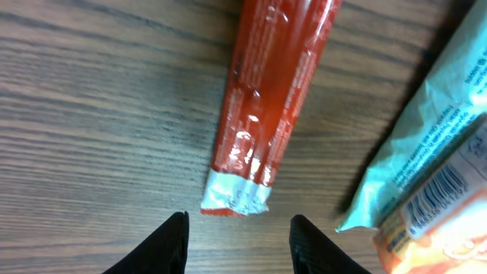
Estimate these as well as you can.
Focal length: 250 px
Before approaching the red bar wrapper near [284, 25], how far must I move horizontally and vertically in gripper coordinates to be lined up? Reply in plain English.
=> Aligning the claw with the red bar wrapper near [284, 25] in the gripper's own frame takes 0.6 in right and 2.8 in up.
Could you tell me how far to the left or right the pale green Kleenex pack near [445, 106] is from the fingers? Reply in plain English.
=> The off-center distance of the pale green Kleenex pack near [445, 106] from the gripper centerline is 2.9 in right.
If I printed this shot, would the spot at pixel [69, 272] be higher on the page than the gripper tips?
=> No.
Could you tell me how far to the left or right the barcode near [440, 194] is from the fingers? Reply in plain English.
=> The off-center distance of the barcode near [440, 194] from the gripper centerline is 3.2 in right.
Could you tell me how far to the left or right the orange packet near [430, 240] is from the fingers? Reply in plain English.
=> The off-center distance of the orange packet near [430, 240] from the gripper centerline is 3.2 in right.
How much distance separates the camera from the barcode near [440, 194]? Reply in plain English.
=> The z-distance from the camera to the barcode near [440, 194] is 3.9 in.
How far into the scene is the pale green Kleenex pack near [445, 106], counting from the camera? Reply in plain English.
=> As far as I can tell, the pale green Kleenex pack near [445, 106] is 3.5 in from the camera.
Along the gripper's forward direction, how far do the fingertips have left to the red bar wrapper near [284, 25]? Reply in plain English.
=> In the gripper's forward direction, the gap from the tips to the red bar wrapper near [284, 25] measures 0.6 in.
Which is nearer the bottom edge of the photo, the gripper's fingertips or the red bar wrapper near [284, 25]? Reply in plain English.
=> The gripper's fingertips are nearer the bottom of the photo than the red bar wrapper near [284, 25].
